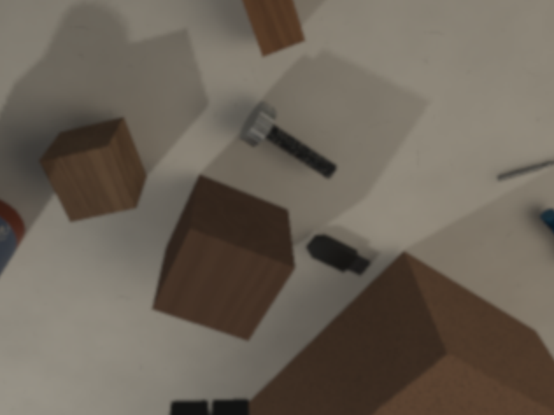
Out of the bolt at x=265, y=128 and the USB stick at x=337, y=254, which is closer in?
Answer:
The bolt.
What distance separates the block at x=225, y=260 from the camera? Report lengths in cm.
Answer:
27.7 centimeters.
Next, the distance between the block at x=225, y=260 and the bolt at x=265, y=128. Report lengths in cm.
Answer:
7.3 centimeters.
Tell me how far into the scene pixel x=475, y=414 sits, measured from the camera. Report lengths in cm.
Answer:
30.2 centimeters.
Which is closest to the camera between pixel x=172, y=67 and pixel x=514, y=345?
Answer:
Pixel x=172, y=67.
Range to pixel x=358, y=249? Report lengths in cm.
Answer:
35.3 centimeters.
